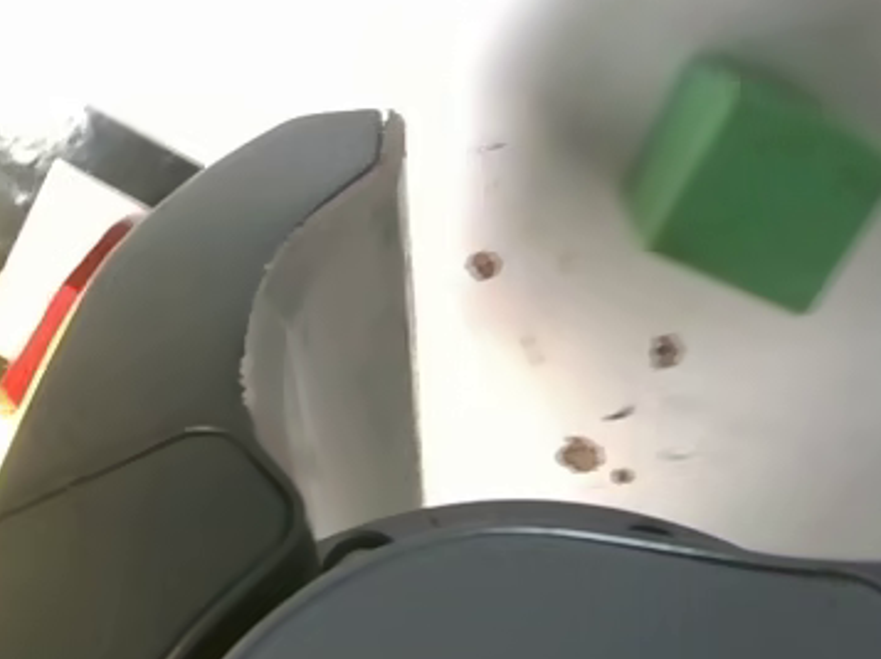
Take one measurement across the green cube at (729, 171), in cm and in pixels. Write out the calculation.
Real size: about 5.3 cm
Edge pixels: (652, 129), (858, 241)
Apparent size = sqrt((858 - 652)^2 + (241 - 129)^2) = 234 px
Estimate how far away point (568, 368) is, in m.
0.261
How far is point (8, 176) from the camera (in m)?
0.249
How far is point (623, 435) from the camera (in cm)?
26.8
